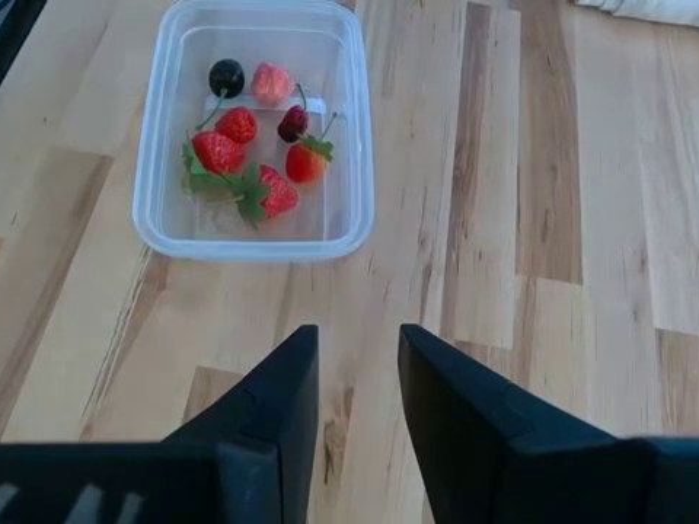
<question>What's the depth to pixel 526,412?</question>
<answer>0.066 m</answer>
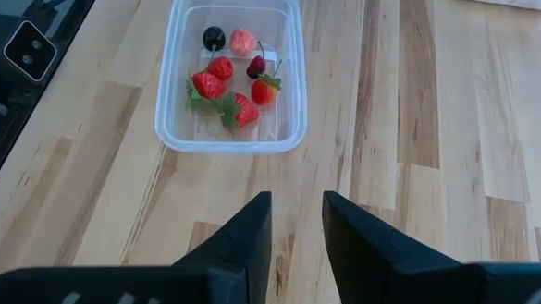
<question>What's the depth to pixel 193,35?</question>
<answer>0.327 m</answer>
